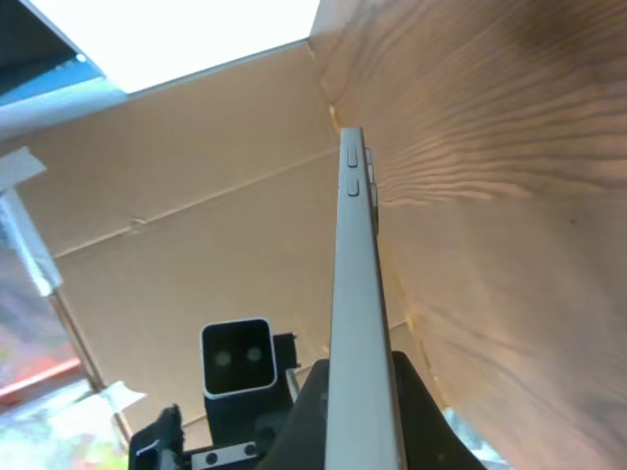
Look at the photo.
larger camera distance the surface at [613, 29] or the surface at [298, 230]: The surface at [298, 230].
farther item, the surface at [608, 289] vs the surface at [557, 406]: The surface at [557, 406].
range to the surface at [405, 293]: 83 centimeters.
